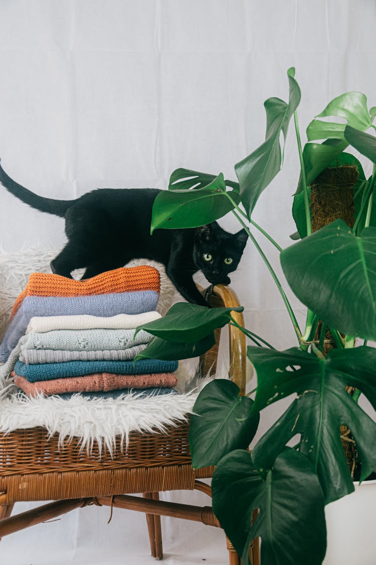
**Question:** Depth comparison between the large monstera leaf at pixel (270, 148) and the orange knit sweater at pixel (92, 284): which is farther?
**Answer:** The orange knit sweater.

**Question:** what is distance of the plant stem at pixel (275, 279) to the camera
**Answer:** ~5.6 ft.

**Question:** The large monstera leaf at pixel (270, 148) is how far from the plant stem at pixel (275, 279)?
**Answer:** ~1.0 ft.

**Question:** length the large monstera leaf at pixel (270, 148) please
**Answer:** ~0.9 ft.

